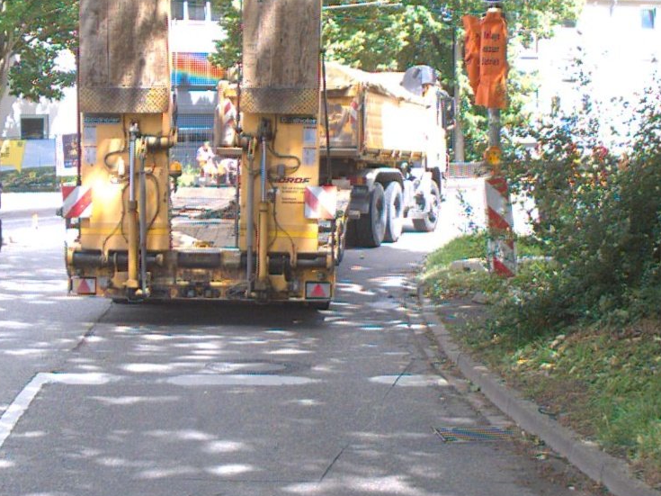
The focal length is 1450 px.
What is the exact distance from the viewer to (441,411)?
9.31 meters

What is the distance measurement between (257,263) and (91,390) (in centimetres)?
354

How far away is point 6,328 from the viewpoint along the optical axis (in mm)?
13208

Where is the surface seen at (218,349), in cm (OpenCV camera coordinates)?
(-94, 81, 1224)

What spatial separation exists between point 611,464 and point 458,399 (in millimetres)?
2393

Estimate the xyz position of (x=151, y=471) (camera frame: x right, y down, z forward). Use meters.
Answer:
(-0.91, 1.08, 7.39)

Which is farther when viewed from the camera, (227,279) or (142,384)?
(227,279)

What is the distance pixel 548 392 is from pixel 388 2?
1878 inches

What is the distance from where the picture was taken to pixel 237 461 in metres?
7.62

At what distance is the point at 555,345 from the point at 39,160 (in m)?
44.1

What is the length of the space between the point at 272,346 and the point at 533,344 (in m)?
2.63

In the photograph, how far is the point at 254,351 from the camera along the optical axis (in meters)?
12.0

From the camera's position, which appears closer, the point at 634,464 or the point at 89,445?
the point at 634,464

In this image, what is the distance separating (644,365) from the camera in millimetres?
9246

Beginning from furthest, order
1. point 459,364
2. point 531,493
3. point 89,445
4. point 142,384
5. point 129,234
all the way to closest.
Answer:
1. point 129,234
2. point 459,364
3. point 142,384
4. point 89,445
5. point 531,493

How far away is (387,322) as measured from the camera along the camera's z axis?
14356 millimetres

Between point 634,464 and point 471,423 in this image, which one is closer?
point 634,464

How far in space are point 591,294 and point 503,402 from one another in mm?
1530

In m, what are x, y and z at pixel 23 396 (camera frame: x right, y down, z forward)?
(-2.01, 0.93, 9.49)

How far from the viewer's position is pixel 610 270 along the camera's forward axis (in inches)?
421

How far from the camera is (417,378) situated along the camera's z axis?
416 inches

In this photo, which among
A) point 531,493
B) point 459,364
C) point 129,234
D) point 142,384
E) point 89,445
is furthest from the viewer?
point 129,234

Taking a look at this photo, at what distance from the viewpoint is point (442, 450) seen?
8.13 metres
